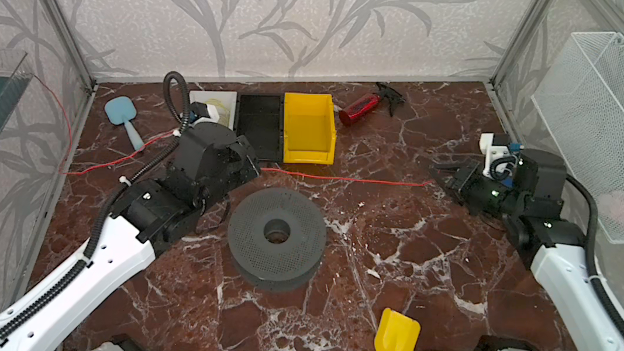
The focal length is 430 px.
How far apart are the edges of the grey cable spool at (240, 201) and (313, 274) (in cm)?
20.9
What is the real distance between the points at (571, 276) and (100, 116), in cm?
106.6
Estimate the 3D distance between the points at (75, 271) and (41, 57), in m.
0.77
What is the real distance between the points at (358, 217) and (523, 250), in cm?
39.6
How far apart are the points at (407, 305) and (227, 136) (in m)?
0.55
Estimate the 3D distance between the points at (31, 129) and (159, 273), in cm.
46.1
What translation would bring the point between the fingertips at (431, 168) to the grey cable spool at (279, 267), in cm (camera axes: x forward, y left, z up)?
0.5, 29.1, -19.0
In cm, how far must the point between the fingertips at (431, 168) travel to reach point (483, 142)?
10.3
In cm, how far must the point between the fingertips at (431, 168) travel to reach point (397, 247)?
21.0
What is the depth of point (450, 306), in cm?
84.7
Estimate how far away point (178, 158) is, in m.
0.54
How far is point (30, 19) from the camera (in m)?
1.00
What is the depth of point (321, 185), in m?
1.02
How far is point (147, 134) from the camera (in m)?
1.11
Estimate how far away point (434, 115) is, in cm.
116.9
